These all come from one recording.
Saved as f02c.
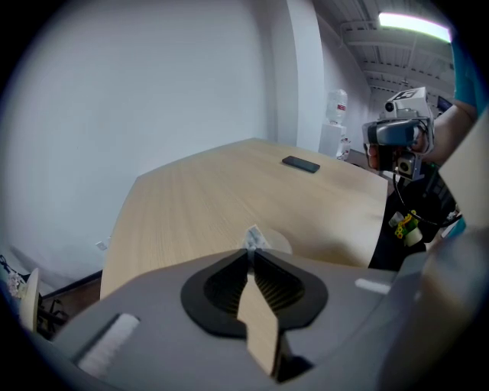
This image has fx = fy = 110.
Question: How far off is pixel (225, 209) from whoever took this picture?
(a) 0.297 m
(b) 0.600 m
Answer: (a) 0.297 m

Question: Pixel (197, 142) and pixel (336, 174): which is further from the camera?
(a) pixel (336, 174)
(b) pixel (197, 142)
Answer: (b) pixel (197, 142)

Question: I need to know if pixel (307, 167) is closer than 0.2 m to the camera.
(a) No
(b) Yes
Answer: (a) No

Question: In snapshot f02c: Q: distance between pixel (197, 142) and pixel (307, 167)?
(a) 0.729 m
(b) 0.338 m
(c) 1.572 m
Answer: (a) 0.729 m

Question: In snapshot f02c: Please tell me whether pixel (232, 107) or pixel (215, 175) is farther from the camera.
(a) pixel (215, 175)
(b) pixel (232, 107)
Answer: (b) pixel (232, 107)

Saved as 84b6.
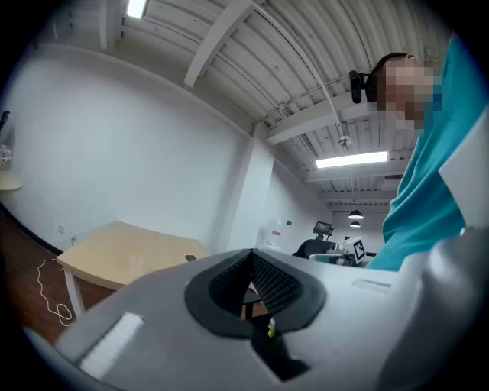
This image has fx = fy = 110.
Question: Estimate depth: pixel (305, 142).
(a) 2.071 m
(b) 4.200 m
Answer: (a) 2.071 m

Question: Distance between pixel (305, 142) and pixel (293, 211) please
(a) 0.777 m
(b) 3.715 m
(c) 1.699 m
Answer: (c) 1.699 m

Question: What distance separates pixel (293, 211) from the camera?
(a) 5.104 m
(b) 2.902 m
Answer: (b) 2.902 m

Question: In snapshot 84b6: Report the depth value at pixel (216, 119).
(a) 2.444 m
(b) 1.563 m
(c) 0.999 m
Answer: (b) 1.563 m

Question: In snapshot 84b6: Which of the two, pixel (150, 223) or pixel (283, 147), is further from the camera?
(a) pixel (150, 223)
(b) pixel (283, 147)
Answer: (b) pixel (283, 147)

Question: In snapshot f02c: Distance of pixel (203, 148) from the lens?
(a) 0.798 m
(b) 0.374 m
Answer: (a) 0.798 m

